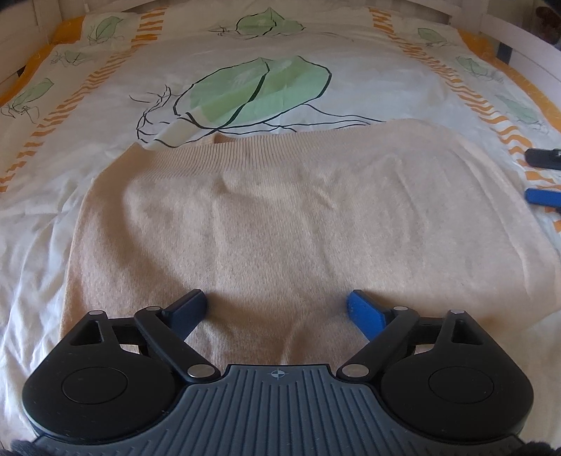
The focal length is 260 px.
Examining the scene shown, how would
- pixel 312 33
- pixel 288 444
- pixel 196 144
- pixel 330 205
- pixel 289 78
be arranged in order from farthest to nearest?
pixel 312 33 > pixel 289 78 > pixel 196 144 > pixel 330 205 > pixel 288 444

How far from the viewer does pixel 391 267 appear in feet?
0.475

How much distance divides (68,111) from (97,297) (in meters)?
0.481

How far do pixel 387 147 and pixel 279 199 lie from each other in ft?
0.395

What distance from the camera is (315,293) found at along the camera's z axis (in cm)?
14.2

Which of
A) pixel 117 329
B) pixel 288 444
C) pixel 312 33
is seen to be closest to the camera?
pixel 288 444

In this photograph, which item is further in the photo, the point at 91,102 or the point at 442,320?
the point at 91,102

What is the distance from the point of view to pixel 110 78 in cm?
43.1

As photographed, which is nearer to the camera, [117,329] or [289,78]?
[117,329]

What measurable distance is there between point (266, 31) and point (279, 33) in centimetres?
5.6

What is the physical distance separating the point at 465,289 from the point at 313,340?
0.103 m

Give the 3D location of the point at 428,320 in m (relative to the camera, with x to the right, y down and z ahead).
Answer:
(0.057, 0.033, 0.083)

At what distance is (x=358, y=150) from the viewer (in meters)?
0.216

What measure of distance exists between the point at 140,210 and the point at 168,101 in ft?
0.807

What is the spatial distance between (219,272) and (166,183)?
9.5 centimetres

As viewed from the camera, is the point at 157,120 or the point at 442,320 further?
the point at 157,120

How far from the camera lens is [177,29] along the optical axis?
2.045 feet

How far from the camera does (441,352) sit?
0.061 metres

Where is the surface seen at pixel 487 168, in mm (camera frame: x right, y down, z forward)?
(211, -66, 192)

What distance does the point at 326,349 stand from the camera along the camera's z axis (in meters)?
0.123

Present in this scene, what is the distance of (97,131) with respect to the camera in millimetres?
288

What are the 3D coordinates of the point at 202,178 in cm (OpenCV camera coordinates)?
(-6.0, -4.4, 19.8)

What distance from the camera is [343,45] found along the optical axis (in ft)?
1.560
